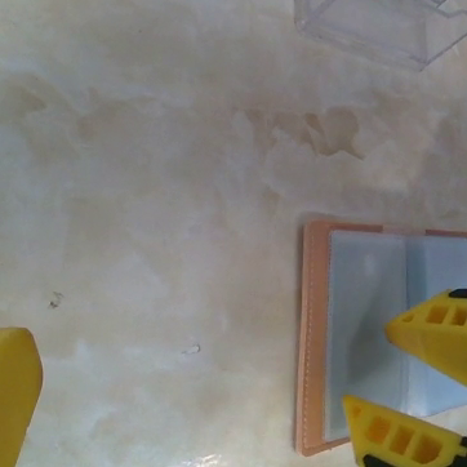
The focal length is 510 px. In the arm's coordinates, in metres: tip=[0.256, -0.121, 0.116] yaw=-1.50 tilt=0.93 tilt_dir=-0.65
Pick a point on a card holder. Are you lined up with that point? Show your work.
Card holder: pixel (369, 297)
Spot straight below the gripper: (75, 316)
Error right in the picture ≈ 0.142 m
Error up in the picture ≈ 0.003 m
Picture right, in the arm's axes = (cos(yaw), sin(yaw)) = (cos(-1.50), sin(-1.50)) = (0.071, -0.997)
Picture up, in the arm's axes = (-sin(yaw), cos(yaw)) = (0.997, 0.071)
Move = error right × picture right + error up × picture up = 0.142 × (0.071, -0.997) + 0.003 × (0.997, 0.071) = (0.013, -0.141) m
Goal = tip + move = (0.256, -0.121) + (0.013, -0.141) = (0.269, -0.262) m
Distance to move = √(0.013² + (-0.141)²) = 0.142 m
Lined up (within 0.02 m)? 0.142 ≥ 0.02, so no
